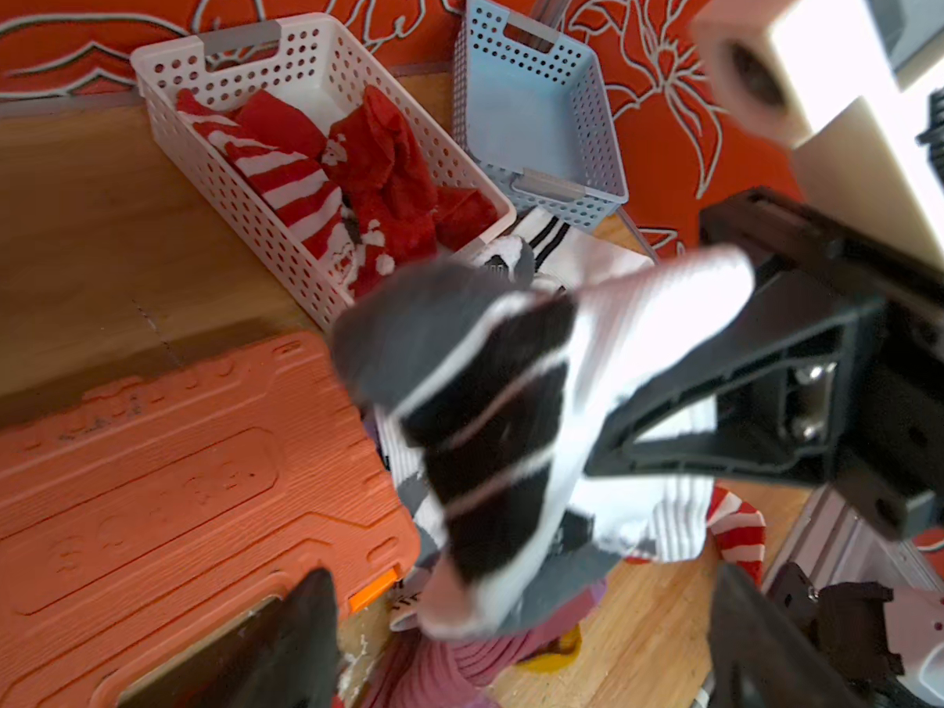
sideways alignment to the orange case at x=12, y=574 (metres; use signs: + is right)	-0.26
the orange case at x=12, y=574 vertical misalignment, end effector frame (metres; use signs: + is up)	-0.16
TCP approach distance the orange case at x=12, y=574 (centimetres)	12
